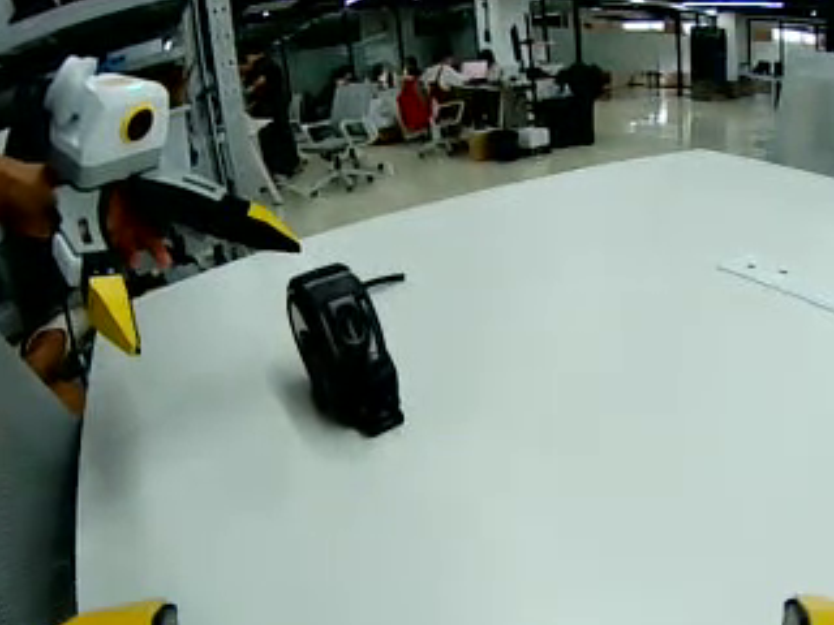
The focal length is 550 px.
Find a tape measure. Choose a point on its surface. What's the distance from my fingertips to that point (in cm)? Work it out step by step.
Where the fingertips would meet: at (502, 602), depth ≈ 12.5 cm
Tape measure: at (347, 345), depth ≈ 31.6 cm
Forward = object depth − fingertip depth = 31.6 − 12.5 = 19.1 cm
Right of the fingertips ≈ -8.5 cm
Down from the fingertips ≈ -6.5 cm
Straight-line distance = √(forward² + right² + down²) = √(19.1² + (-8.5)² + (-6.5)²) = 21.9 cm
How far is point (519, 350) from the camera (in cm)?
40.1
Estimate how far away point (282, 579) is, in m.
0.23
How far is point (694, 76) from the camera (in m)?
5.45
